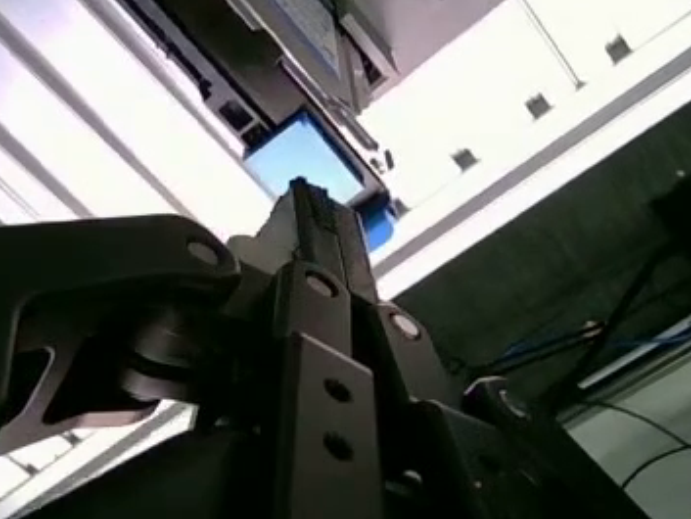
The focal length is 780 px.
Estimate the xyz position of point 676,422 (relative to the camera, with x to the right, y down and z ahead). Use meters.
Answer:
(0.565, 0.281, 1.388)

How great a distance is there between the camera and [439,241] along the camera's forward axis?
39.6cm

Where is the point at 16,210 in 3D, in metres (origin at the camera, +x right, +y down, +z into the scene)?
(-0.164, -0.025, 0.372)

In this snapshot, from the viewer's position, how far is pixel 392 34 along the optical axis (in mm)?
336

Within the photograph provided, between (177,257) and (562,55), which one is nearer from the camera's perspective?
(177,257)

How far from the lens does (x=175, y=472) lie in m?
0.078

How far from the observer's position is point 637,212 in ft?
4.315

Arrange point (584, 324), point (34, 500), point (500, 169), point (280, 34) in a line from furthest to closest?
point (584, 324), point (34, 500), point (500, 169), point (280, 34)

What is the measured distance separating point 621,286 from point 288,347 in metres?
1.375

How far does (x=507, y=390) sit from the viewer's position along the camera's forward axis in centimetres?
12.3

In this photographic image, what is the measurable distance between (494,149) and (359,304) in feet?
0.851

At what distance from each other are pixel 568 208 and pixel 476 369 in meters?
0.315

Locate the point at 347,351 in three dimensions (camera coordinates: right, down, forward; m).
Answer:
(0.000, 0.013, 0.111)

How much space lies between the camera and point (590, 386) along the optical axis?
3.986 ft

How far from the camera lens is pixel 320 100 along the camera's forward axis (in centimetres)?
19.9

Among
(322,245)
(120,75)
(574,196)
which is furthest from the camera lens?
(574,196)

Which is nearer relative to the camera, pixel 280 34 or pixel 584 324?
pixel 280 34

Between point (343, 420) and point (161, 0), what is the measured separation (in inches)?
5.06

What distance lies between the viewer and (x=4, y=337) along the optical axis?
79mm

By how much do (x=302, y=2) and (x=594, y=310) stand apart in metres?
1.248

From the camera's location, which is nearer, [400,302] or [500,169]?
[500,169]

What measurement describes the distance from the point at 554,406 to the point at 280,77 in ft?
3.634

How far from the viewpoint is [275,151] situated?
0.198 m
